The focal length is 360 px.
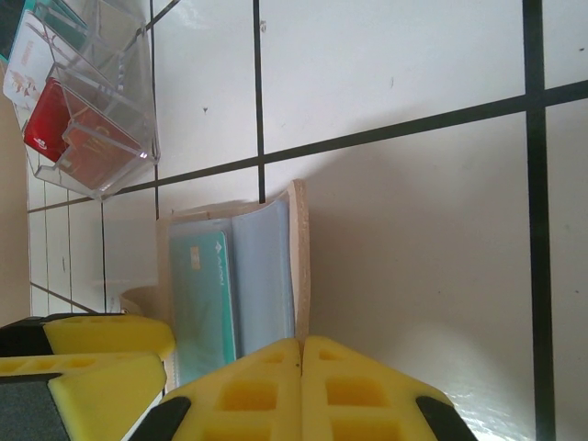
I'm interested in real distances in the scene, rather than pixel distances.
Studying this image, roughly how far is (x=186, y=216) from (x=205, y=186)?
0.022 meters

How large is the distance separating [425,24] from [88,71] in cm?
18.7

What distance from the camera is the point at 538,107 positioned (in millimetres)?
84

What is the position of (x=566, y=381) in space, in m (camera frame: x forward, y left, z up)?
(0.082, -0.062, -0.036)

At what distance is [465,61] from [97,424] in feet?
0.530

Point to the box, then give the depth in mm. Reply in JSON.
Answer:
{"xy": [110, 137], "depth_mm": 208}

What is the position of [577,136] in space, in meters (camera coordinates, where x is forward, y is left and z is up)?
(0.079, -0.063, 0.019)

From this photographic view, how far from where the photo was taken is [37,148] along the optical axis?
25.4cm

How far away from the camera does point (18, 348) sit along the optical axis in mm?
175

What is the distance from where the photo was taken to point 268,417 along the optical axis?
58 millimetres

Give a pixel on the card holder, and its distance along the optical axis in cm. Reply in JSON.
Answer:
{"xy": [299, 262], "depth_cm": 10.4}

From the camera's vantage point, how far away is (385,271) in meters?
0.113

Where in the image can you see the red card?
(61, 129)

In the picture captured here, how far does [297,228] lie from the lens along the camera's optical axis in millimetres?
107

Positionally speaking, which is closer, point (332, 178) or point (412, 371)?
point (412, 371)

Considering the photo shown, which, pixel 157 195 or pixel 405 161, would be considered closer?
pixel 405 161

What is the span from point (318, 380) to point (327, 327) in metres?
0.063

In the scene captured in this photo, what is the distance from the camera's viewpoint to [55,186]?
0.397 metres

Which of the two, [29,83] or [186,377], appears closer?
[186,377]

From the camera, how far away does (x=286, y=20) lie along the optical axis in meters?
0.142
